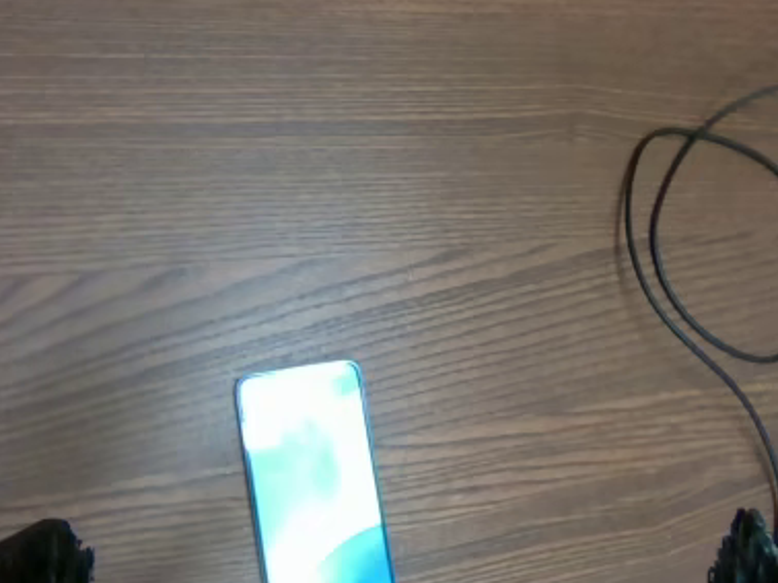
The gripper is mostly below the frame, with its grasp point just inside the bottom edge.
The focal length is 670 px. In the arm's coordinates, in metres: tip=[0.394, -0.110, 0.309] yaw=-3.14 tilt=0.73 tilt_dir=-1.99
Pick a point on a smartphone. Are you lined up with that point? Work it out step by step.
Smartphone: at (305, 423)
Going straight down, the gripper lands at: (217, 479)
Gap right in the picture: about 0.048 m
Gap up in the picture: about 0.034 m
Picture right, in the arm's axes = (cos(yaw), sin(yaw)) = (cos(-3.14), sin(-3.14)) = (-1.000, -0.002)
Picture up, in the arm's axes = (-sin(yaw), cos(yaw)) = (0.002, -1.000)
Move = gap right * picture right + gap up * picture up = 0.048 * (-1.000, -0.002) + 0.034 * (0.002, -1.000) = (-0.048, -0.034) m
Goal = tip + move = (0.394, -0.110) + (-0.048, -0.034) = (0.346, -0.144) m
Length of the move = sqrt((-0.048)^2 + (-0.034)^2) = 0.059 m
Lined up (within 0.02 m)? 0.059 >= 0.02, so no
